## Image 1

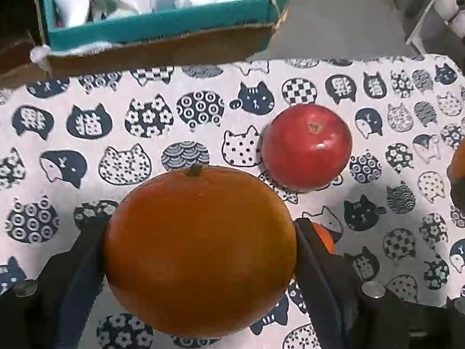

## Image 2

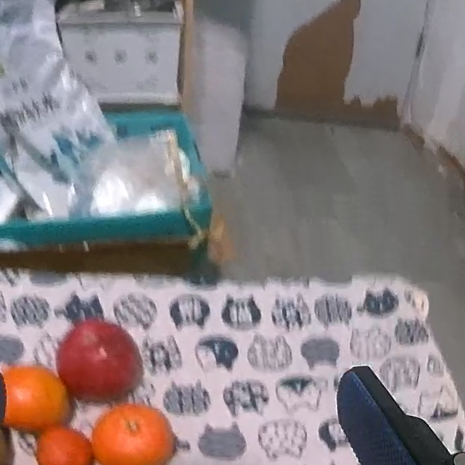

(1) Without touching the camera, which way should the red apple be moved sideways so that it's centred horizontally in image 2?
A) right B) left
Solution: A
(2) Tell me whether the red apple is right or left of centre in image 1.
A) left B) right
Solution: B
